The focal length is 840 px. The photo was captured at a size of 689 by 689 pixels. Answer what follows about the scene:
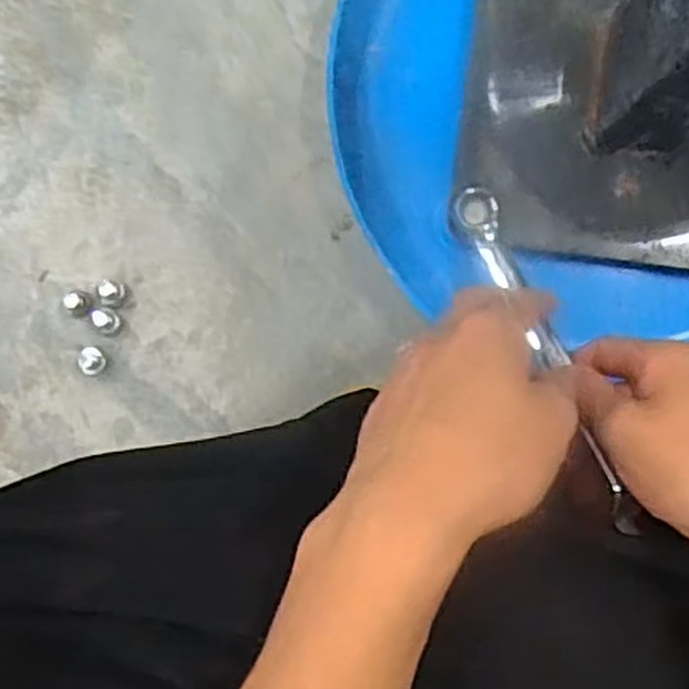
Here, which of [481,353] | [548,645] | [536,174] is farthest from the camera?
[536,174]

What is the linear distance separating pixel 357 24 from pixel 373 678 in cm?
33.1

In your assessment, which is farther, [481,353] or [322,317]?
[322,317]

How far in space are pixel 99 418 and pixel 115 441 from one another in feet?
0.049

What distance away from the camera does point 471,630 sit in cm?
31.5

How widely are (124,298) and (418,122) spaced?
7.02 inches

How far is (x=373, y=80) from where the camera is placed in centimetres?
44.6

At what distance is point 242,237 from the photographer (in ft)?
1.480

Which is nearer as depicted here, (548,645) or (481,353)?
(481,353)

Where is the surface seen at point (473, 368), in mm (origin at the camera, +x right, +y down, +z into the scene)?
(43, 8, 282)

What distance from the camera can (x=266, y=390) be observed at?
17.52 inches

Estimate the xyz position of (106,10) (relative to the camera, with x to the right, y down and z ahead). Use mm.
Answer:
(-121, -168, 458)

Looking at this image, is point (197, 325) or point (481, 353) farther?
point (197, 325)

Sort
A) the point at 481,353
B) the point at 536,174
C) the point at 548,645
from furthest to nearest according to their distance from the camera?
the point at 536,174, the point at 548,645, the point at 481,353

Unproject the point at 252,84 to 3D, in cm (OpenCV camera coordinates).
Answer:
(-4.7, -13.2, 45.6)

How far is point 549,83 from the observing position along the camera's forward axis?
1.398 feet

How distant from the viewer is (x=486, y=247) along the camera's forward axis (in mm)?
420

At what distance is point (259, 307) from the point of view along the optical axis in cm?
44.9

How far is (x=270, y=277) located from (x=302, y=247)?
23 millimetres

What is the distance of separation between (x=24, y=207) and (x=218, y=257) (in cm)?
10.2

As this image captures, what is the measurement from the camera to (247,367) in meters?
0.446

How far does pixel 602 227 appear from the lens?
1.403ft

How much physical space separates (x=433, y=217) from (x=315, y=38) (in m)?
0.109
